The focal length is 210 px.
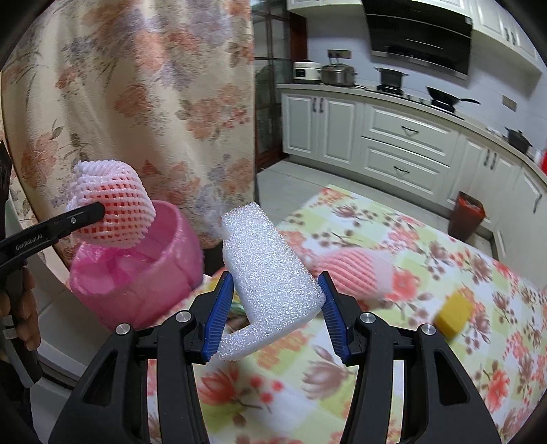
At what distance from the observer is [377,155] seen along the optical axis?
1436 mm

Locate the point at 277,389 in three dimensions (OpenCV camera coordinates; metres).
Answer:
(0.003, 0.189, 0.190)

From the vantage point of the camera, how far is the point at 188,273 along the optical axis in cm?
30.6

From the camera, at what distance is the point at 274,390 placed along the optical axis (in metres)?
0.188

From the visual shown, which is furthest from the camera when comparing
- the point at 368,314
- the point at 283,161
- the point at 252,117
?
the point at 283,161

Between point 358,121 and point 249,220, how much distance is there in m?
1.608

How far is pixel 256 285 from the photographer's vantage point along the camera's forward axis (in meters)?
0.105

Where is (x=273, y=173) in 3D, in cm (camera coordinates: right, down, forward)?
(-1.4, -48.5, 191.0)

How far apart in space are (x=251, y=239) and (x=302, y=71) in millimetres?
1953

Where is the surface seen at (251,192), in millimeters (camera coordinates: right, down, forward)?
(-78, -113, 709)

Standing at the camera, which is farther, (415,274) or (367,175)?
(367,175)

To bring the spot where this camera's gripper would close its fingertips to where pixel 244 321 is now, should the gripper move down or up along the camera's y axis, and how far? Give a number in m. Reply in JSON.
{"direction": "down", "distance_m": 0.093}

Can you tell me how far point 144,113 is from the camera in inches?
12.16

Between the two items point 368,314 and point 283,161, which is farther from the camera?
point 283,161

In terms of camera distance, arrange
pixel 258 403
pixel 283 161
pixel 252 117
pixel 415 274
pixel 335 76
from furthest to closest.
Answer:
pixel 283 161 > pixel 335 76 > pixel 252 117 > pixel 415 274 > pixel 258 403

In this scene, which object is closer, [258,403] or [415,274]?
[258,403]

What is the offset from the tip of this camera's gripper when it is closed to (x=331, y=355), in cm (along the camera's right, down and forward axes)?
(6.9, 12.3, 8.9)

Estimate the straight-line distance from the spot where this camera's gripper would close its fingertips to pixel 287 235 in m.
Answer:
0.259

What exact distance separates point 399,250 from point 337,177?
1.557 metres

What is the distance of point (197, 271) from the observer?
33.8 centimetres

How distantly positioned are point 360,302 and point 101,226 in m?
0.335

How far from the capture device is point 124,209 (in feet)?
0.562

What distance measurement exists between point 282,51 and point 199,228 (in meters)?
2.096

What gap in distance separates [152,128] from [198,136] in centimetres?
14.3

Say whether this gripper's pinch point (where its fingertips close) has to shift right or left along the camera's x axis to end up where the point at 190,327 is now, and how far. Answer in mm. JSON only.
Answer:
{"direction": "left", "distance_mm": 35}

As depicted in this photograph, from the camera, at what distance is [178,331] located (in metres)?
0.067

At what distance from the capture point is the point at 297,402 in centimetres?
17.5
